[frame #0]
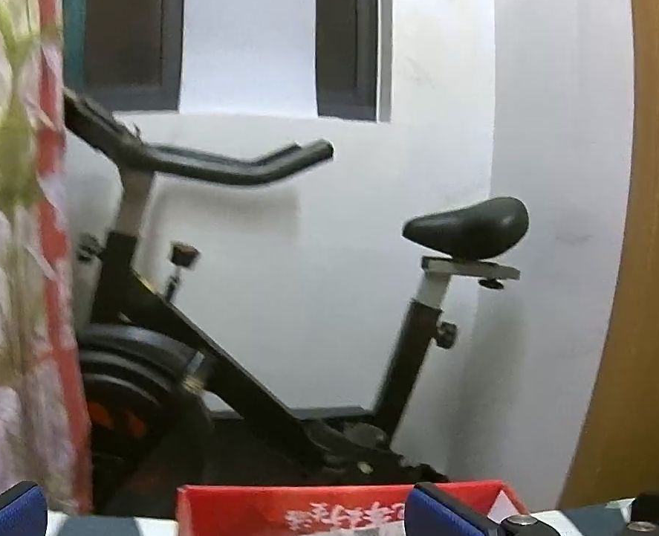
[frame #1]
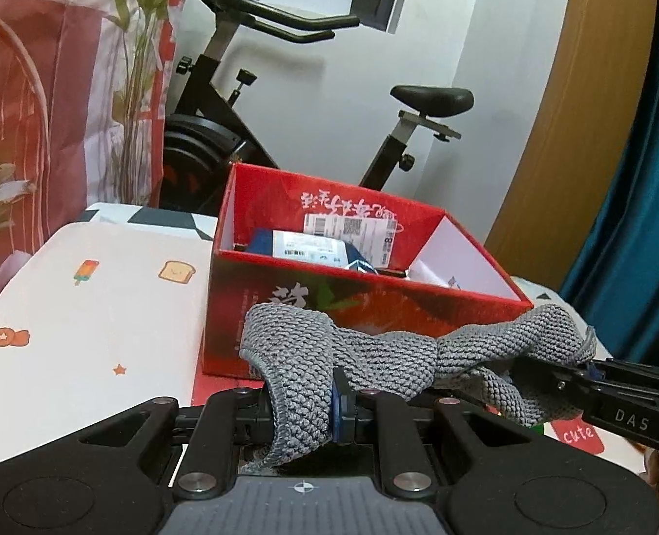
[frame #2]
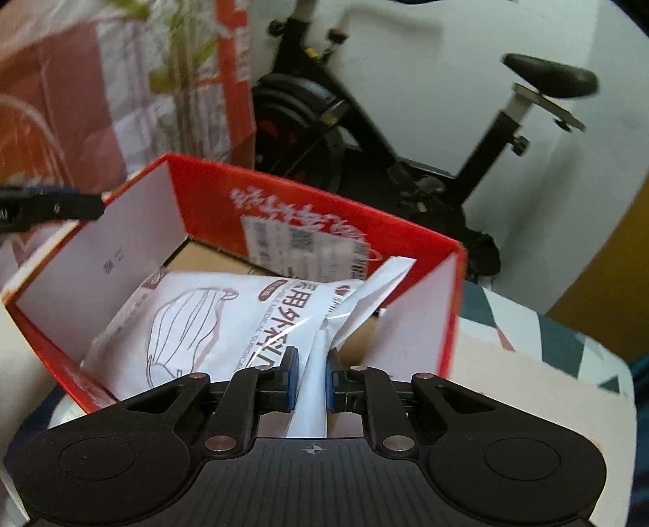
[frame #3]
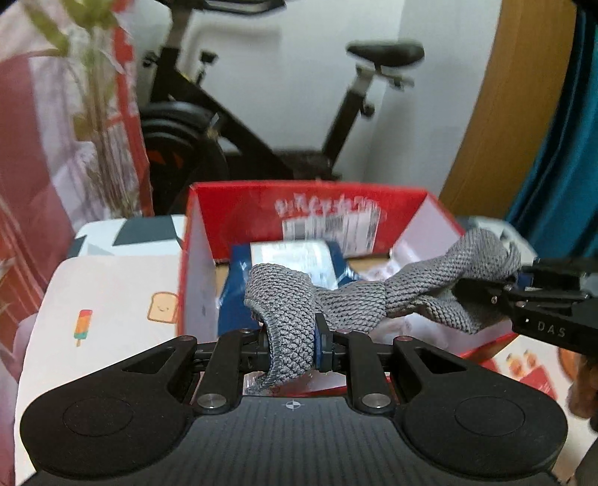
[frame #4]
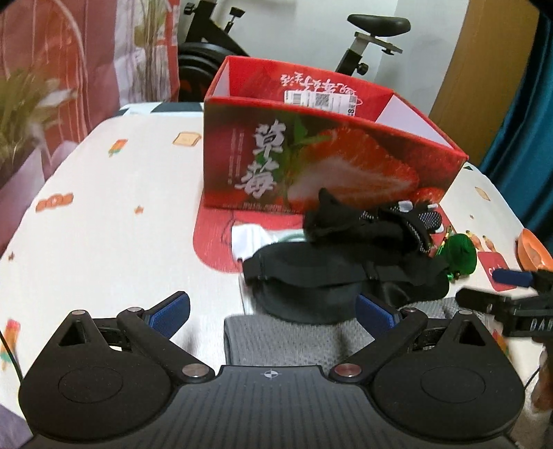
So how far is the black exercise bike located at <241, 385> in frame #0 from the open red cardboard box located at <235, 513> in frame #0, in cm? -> 58.3 cm
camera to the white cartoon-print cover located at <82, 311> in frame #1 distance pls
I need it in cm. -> 30.6 cm
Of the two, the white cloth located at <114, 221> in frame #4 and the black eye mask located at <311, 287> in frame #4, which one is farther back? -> The white cloth
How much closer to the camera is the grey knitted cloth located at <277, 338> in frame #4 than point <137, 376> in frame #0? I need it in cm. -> 78.2 cm
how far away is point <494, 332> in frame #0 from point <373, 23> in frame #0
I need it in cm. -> 78.6 cm
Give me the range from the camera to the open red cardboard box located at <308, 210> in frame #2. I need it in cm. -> 24.8 cm
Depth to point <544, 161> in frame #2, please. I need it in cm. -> 71.9 cm
